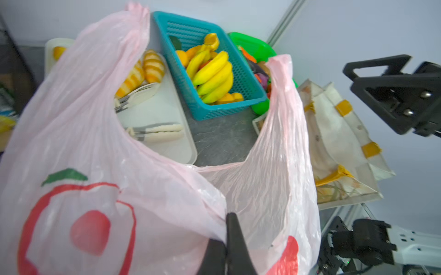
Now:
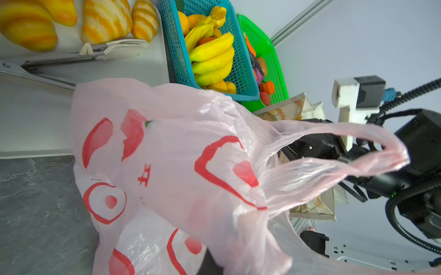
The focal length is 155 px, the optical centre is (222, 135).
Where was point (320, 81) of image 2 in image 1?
[329, 61]
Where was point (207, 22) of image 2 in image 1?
[202, 49]
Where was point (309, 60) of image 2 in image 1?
[311, 47]
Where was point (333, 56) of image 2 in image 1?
[334, 34]
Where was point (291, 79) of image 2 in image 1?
[298, 71]
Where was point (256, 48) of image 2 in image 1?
[254, 54]
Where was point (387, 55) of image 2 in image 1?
[393, 11]
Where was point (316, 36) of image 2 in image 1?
[310, 23]
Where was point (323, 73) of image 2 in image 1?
[328, 54]
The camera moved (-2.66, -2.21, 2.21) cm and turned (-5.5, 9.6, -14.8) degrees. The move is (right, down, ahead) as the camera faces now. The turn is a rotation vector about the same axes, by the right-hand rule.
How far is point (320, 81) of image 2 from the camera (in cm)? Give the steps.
Match in image 1: (329, 61)
Lens distortion: small, but non-square pixels can throw off triangulation
Depth ≈ 67.6 cm
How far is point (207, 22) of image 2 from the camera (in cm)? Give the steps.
Match in image 1: (202, 49)
Lens distortion: small, but non-square pixels can throw off triangulation
Depth ≈ 44.6 cm
